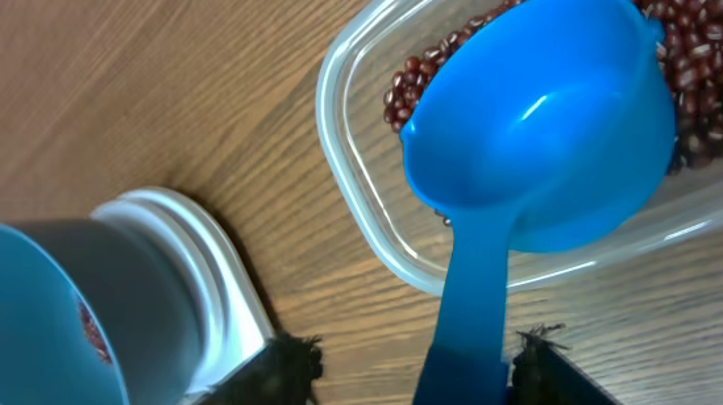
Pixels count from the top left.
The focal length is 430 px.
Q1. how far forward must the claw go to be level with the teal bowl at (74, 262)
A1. 4.5 in

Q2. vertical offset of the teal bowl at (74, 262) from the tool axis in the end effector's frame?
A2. 2.0 in down

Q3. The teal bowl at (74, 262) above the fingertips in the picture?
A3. yes

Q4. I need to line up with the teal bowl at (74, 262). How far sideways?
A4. 7.1 in left

